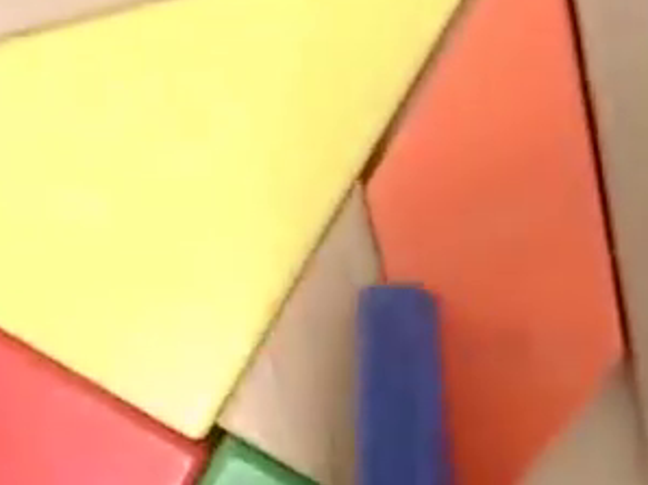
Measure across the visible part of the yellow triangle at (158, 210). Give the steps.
Actual size ≈ 4.8 cm
Opposite edges: (107, 15), (214, 421)
Apparent size = √((214 − 107)² + (421 − 15)²) = 420 px
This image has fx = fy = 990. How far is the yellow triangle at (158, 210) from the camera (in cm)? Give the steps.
Distance = focal length × actual size / apparent size = 990 × 4.8 / 420 = 11.3 cm
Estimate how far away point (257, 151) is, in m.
0.11
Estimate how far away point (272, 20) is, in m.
0.11
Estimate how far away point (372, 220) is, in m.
0.11
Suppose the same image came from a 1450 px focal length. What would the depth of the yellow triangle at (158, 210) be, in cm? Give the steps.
Distance = focal length × actual size / apparent size = 1450 × 4.8 / 420 = 16.6 cm
